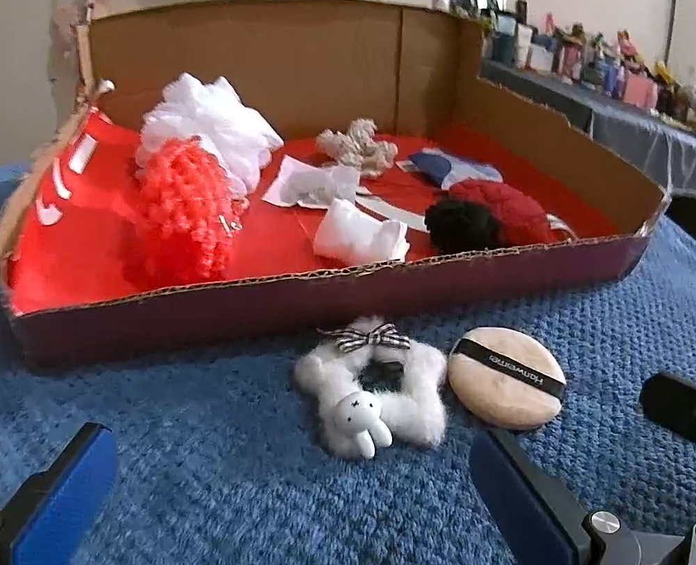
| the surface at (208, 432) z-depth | 14.2 cm |
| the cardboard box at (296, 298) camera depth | 16.2 cm |
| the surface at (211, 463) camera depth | 13.2 cm |
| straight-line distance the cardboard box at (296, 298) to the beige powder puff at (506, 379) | 9.1 cm |
